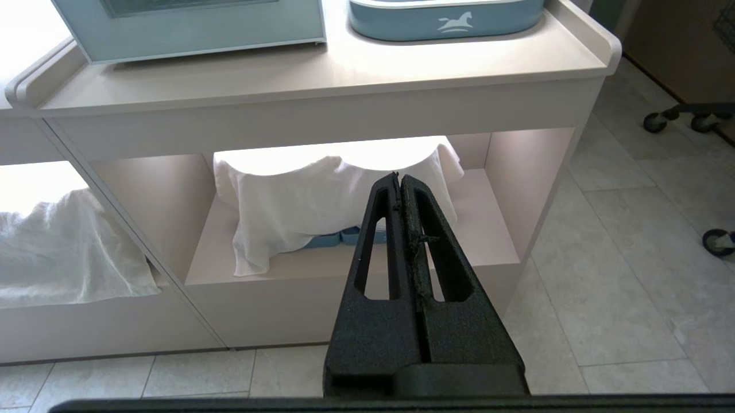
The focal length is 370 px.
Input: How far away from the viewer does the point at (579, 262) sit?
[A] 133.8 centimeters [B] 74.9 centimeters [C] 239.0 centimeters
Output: [A]
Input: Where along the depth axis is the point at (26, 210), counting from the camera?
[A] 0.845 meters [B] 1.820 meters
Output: [A]
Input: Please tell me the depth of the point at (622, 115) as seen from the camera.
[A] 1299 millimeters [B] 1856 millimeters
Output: [B]
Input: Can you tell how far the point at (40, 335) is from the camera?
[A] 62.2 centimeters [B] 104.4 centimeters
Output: [B]
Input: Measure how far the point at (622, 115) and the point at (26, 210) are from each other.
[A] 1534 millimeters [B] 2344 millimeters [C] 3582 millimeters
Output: [B]
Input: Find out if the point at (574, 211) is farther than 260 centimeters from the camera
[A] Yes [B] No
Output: [B]
